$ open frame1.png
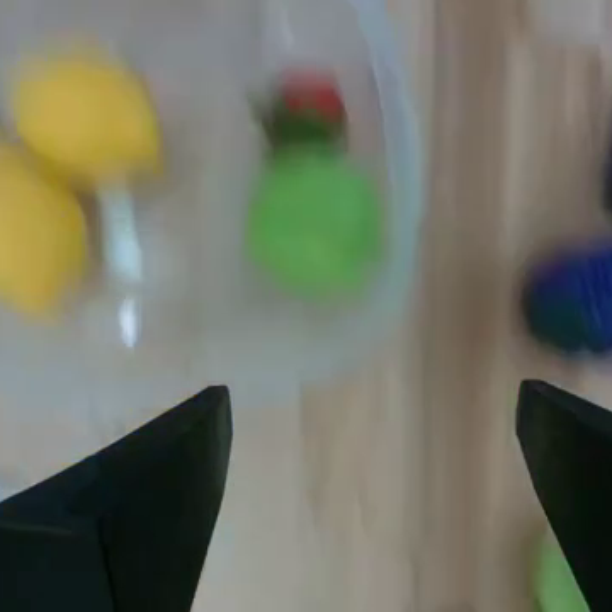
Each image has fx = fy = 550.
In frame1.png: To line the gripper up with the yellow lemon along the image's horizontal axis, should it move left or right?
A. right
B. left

B.

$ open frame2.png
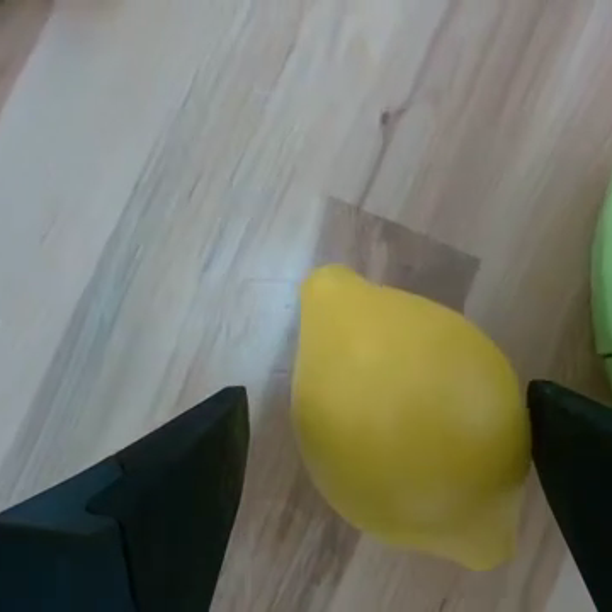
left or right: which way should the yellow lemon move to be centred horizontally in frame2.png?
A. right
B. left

B.

